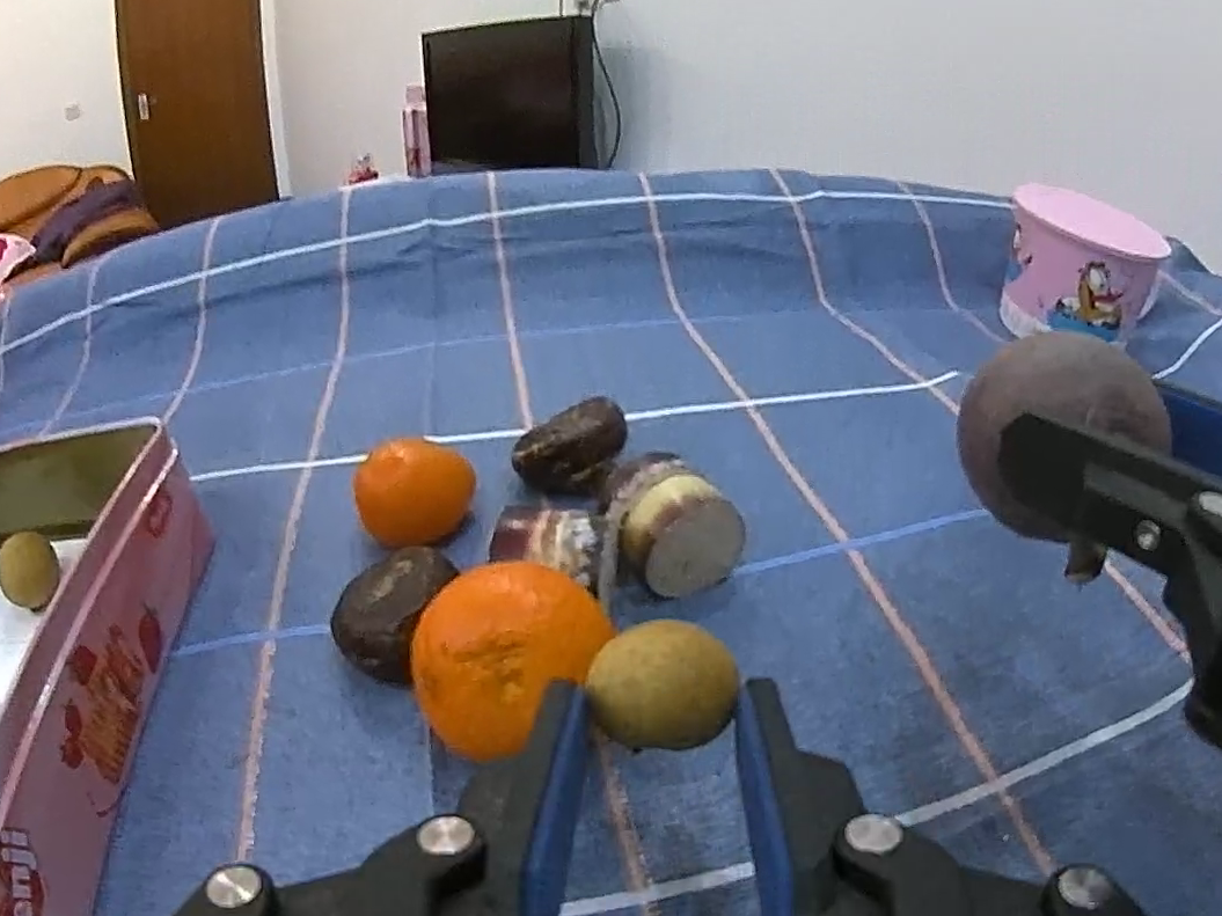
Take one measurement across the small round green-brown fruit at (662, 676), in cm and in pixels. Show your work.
Real size ~ 2.2 cm
Endpoints: (662, 621), (662, 748)
Size in the image = 748 - 621 = 127 px
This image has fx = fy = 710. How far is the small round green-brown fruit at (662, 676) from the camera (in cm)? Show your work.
Distance from the camera = focal length * real size / size in the image = 710 * 2.2 / 127 = 12.3 cm
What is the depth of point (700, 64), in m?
1.271
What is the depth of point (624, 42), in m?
1.378
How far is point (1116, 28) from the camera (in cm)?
66.2
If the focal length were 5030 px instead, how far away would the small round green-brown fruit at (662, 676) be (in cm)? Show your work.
Distance from the camera = focal length * real size / size in the image = 5030 * 2.2 / 127 = 87.1 cm
